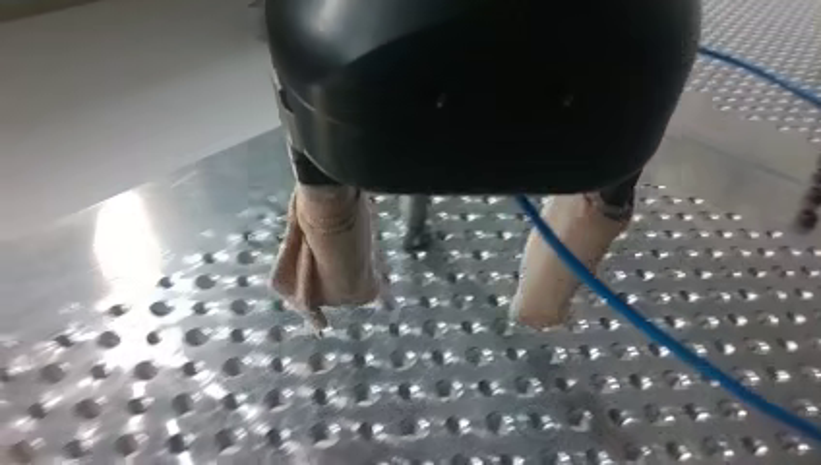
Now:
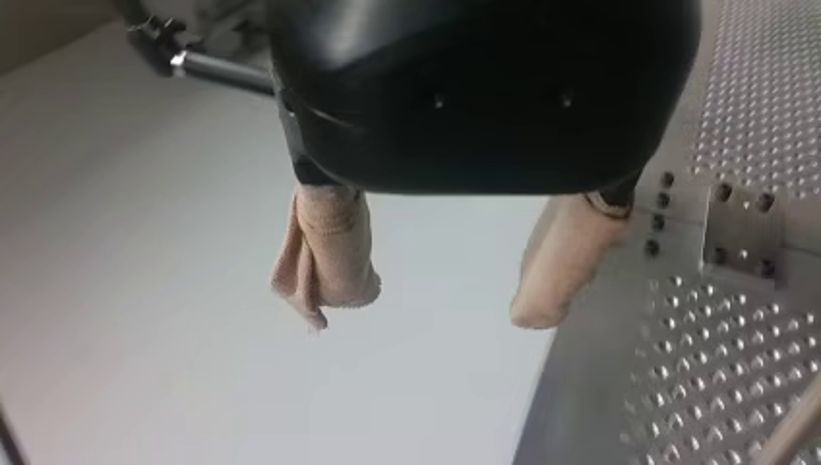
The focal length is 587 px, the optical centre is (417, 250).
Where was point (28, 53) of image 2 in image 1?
out of view
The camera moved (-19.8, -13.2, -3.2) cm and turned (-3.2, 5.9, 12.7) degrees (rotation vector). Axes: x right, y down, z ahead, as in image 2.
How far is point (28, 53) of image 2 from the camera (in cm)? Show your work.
Same point in image 1: out of view, so can't triangulate
Depth ≈ 212.7 cm
